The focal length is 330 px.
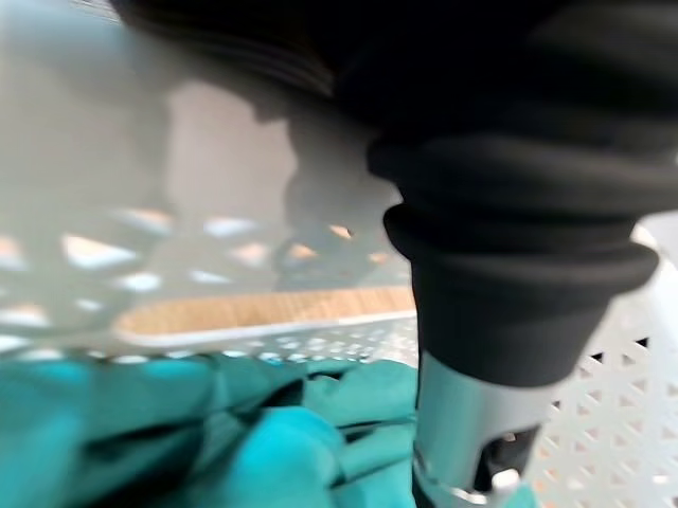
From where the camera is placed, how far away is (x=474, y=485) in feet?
0.229

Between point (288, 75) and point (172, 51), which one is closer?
point (172, 51)

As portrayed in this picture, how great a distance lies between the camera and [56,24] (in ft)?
0.190

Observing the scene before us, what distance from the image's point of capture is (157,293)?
9.6 centimetres

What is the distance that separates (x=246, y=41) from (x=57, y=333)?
9.1 cm

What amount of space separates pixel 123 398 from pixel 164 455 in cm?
2.0

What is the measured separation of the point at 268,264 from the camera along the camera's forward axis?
10.9 centimetres

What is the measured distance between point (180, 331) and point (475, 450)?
0.309ft

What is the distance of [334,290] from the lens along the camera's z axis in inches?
4.73

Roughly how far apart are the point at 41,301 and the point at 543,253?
10.8 centimetres

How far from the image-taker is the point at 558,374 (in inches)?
2.40

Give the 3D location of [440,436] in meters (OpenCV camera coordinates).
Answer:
(0.020, 0.034, 0.070)

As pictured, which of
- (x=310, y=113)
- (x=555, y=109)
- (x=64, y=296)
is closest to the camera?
(x=555, y=109)

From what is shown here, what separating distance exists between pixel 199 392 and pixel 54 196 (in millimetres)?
70

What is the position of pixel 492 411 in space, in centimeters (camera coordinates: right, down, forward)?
(2.8, 2.6, 6.3)

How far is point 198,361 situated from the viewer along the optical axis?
0.111m

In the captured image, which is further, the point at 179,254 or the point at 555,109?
the point at 179,254

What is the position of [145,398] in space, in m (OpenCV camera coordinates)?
(-0.059, 0.037, 0.098)

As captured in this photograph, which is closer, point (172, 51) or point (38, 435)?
point (172, 51)

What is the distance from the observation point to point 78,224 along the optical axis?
0.066 metres

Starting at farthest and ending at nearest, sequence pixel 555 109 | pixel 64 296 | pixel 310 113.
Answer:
pixel 64 296 > pixel 310 113 > pixel 555 109

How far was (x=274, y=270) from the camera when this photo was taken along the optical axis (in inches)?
4.32
